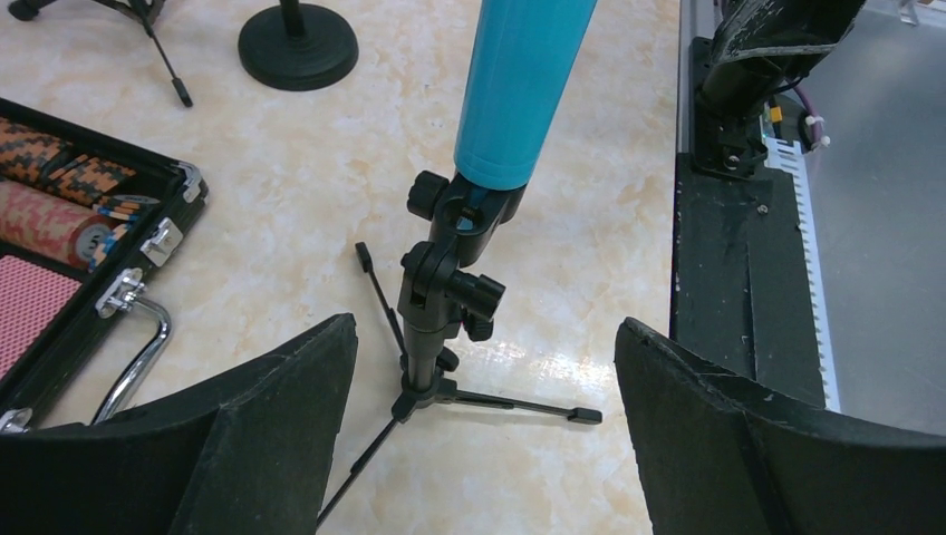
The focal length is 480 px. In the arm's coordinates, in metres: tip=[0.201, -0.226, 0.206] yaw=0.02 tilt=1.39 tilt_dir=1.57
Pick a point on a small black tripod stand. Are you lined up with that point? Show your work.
Small black tripod stand: pixel (447, 300)
Going straight down, the gripper lands at: (458, 442)
Offset right in the image ≈ -0.011 m
Offset up in the image ≈ 0.016 m
Image right, in the arm's axes = (cos(yaw), sin(yaw)) = (cos(0.02), sin(0.02)) = (1.000, 0.020)
Image up, in the arm's axes = (-sin(yaw), cos(yaw)) = (-0.020, 1.000)
Move = offset right * image right + offset up * image up = -0.011 * (1.000, 0.020) + 0.016 * (-0.020, 1.000) = (-0.011, 0.016) m
Goal = tip + move = (0.201, -0.226) + (-0.011, 0.016) = (0.190, -0.210) m
Length of the move = sqrt((-0.011)^2 + 0.016^2) = 0.019 m
Lined up (within 0.02 m)? 0.019 < 0.02, so yes
